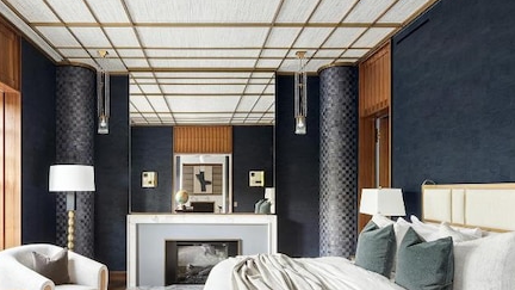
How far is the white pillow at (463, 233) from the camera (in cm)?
300.6
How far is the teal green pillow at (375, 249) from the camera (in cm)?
328.1
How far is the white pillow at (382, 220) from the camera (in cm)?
377.9
